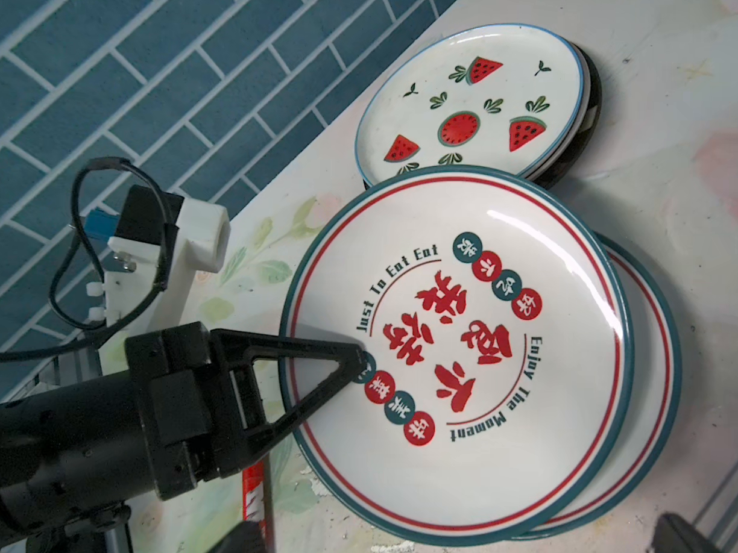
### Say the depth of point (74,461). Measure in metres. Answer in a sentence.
In camera coordinates, point (74,461) has a depth of 0.186 m.

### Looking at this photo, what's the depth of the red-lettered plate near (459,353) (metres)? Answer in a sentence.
Along the camera's viewing axis, the red-lettered plate near (459,353) is 0.225 m out.

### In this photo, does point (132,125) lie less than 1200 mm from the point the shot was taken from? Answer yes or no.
Yes.

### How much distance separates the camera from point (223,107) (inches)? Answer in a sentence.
From the lens, point (223,107) is about 21.1 in away.

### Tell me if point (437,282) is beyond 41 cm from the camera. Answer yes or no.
No.

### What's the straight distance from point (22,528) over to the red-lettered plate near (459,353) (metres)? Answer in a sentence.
From point (22,528) to the red-lettered plate near (459,353) it is 0.196 m.

